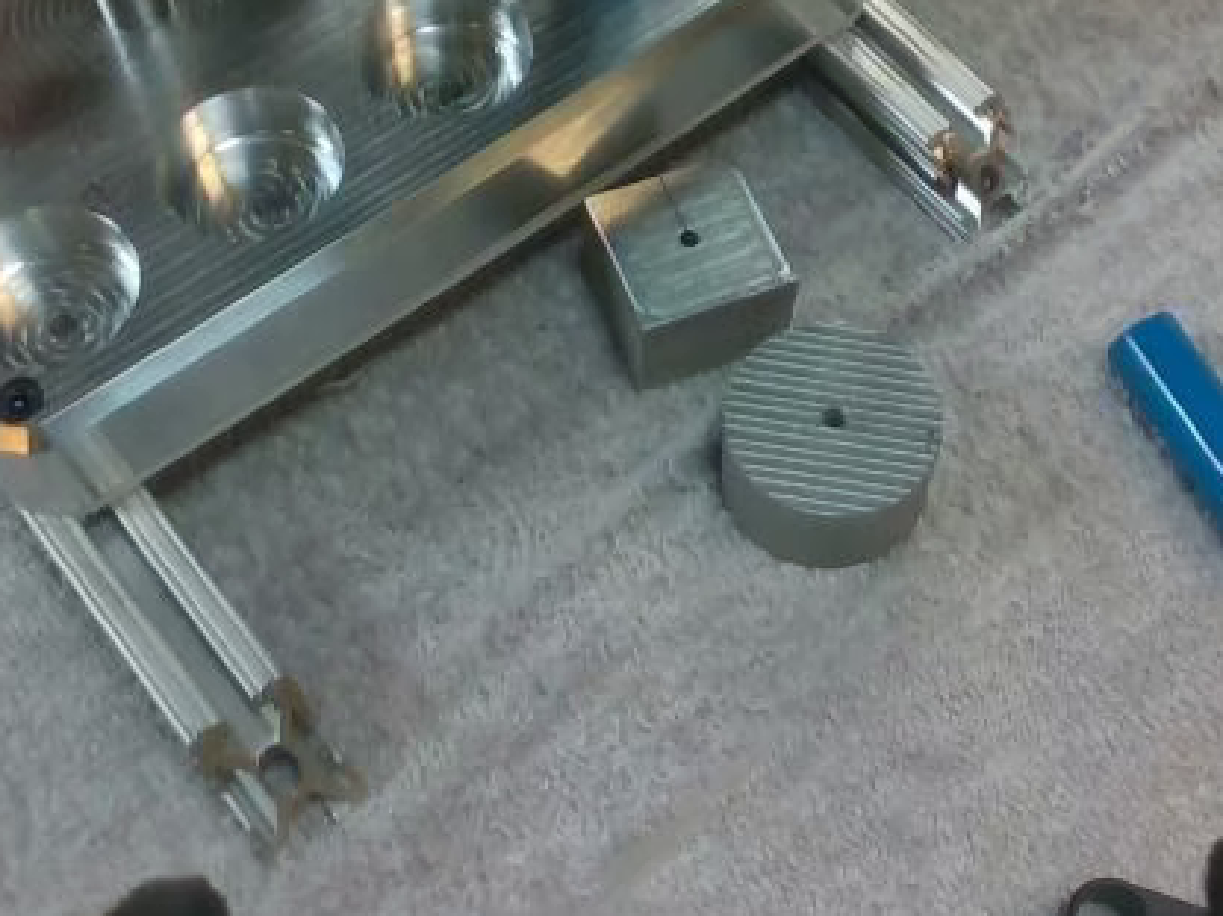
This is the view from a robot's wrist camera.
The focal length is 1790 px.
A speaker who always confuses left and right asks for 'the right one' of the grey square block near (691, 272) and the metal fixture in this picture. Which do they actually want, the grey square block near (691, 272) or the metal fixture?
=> the metal fixture
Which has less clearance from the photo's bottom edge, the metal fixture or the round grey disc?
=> the round grey disc
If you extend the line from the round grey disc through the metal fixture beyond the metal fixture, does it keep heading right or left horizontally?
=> left
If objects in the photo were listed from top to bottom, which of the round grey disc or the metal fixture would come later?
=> the round grey disc
